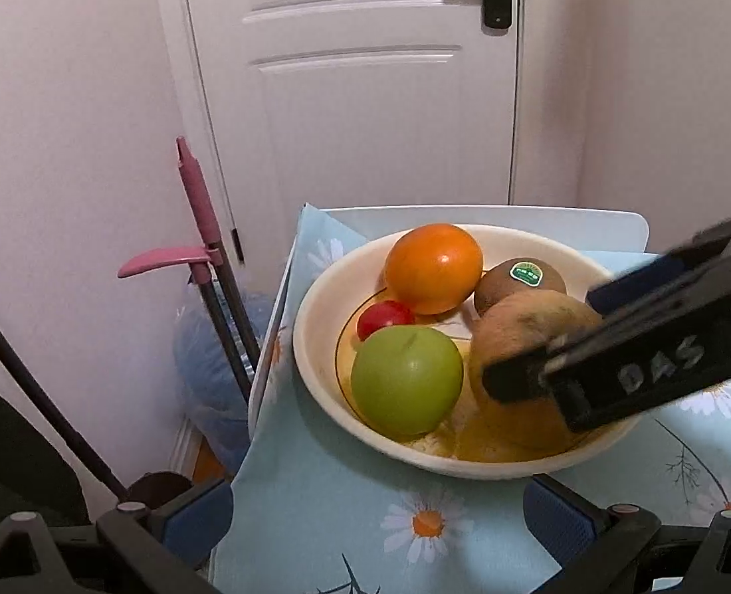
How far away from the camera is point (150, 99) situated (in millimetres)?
986

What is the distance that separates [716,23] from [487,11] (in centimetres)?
56.4

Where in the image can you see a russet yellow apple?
[524, 335]

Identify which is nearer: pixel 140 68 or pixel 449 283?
pixel 449 283

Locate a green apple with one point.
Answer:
(407, 378)

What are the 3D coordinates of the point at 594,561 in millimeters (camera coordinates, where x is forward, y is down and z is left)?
(68, 43, -39)

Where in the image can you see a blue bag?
(214,362)

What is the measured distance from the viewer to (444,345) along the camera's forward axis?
0.736ft

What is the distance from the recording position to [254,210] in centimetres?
134.4

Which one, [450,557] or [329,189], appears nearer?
[450,557]

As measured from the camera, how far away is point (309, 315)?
277mm

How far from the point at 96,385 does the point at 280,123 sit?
0.76m

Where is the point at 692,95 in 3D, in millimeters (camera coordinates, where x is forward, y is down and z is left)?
(642, -357, -528)

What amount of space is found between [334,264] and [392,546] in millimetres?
177

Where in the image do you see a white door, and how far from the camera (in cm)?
(371, 43), 106.1 cm

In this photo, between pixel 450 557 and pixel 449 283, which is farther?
pixel 449 283

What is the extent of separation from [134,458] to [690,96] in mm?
1217

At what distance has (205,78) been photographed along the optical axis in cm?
111.1

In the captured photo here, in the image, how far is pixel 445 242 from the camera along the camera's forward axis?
29.0 centimetres

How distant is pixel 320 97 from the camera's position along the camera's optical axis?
114.8 cm

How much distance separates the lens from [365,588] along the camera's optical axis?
183mm

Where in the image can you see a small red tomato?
[384, 319]

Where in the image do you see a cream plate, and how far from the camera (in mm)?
[317,335], 277 mm
